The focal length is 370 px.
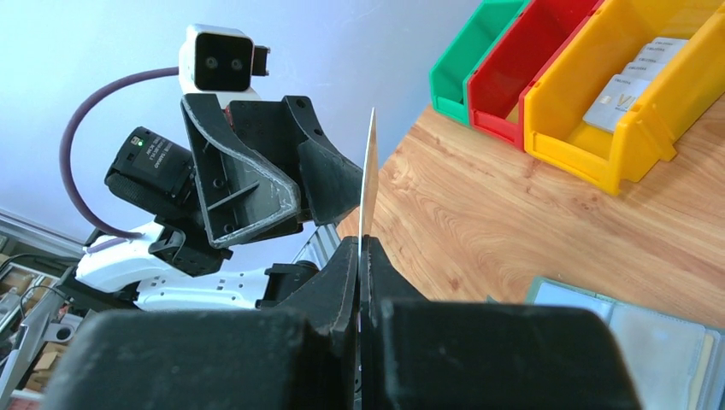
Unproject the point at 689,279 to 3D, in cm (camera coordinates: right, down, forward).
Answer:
(24.7, 5.7, 27.1)

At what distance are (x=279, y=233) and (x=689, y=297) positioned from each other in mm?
300

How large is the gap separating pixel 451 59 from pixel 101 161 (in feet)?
2.05

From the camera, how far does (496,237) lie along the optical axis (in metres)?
0.43

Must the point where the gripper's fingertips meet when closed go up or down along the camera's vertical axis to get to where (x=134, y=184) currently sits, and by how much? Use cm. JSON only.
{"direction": "up", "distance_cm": 3.2}

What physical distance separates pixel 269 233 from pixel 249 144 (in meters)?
0.07

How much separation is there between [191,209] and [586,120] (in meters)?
0.41

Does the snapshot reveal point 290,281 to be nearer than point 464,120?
Yes

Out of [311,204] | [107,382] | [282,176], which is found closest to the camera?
[107,382]

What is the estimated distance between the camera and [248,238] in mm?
217

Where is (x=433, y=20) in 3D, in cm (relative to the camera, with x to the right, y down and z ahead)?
(14.1, -34.6, 69.3)

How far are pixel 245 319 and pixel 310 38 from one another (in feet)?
2.28

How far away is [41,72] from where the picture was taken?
57.0 centimetres

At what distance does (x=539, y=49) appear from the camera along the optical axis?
0.48 metres

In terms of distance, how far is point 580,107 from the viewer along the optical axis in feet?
1.31

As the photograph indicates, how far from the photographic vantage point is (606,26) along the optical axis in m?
0.36

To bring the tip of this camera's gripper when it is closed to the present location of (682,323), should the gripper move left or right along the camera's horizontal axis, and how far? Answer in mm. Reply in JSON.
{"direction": "right", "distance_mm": 224}

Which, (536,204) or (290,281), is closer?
(536,204)

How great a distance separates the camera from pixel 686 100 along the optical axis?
299mm

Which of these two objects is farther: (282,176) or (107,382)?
(282,176)

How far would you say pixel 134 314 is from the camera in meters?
0.03

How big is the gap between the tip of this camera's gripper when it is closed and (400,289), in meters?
0.06

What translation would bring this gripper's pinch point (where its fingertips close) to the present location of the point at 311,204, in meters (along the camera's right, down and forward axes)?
(-0.032, -0.016, 0.107)

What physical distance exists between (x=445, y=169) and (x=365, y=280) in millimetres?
499

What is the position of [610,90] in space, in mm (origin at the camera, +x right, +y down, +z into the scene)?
(263, -118, 378)

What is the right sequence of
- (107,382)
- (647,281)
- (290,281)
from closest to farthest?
(107,382) < (647,281) < (290,281)

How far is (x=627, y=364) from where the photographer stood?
265 millimetres
